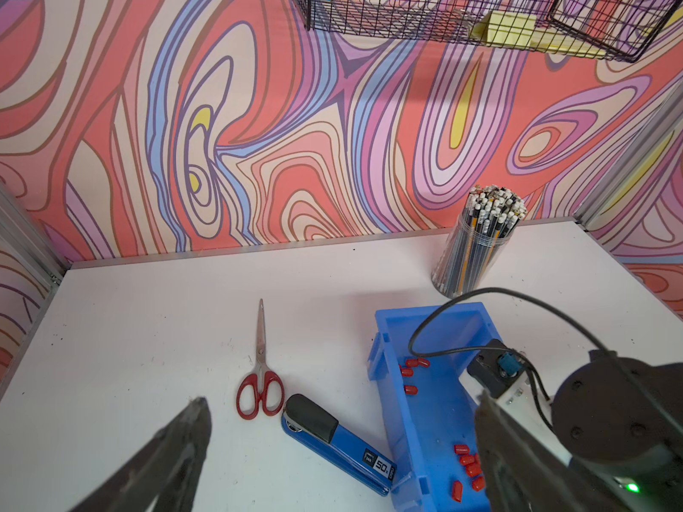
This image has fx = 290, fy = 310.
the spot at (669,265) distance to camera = 62.0 cm.
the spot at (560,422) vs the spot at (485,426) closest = The spot at (485,426).
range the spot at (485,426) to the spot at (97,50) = 51.0 cm.
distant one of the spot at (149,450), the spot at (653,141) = The spot at (653,141).
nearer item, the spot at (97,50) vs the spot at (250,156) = The spot at (97,50).
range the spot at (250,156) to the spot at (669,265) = 88.9 cm.
